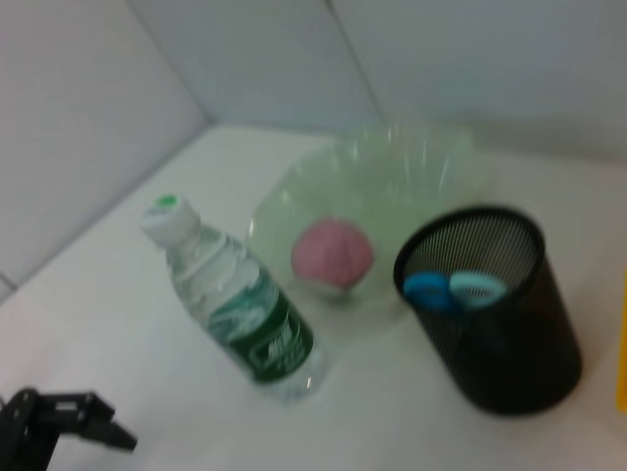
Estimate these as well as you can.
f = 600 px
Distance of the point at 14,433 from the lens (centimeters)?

38.3 cm

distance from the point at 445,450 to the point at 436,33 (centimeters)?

32.4 cm

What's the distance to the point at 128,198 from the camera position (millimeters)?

874 mm

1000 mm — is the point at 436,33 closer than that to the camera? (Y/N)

Y

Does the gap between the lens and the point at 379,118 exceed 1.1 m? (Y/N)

N

